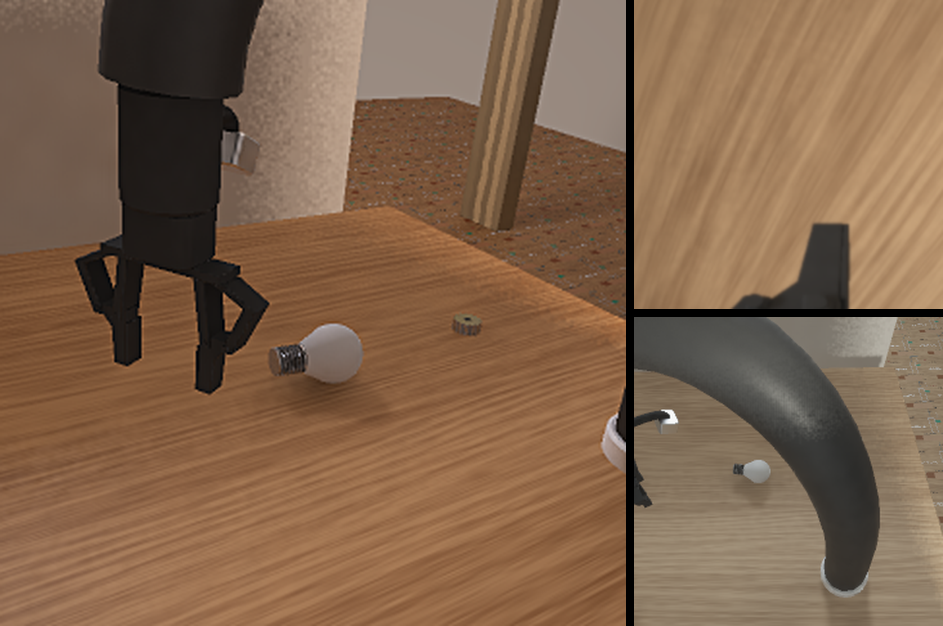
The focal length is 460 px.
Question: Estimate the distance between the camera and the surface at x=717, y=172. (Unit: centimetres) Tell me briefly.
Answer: That's 25.5 cm.

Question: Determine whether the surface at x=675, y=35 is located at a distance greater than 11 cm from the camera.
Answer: yes

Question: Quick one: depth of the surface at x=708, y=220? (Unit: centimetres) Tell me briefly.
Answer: I'd say 27.2 cm.

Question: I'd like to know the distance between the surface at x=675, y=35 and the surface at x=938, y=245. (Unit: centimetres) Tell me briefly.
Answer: 19.0 cm or so.

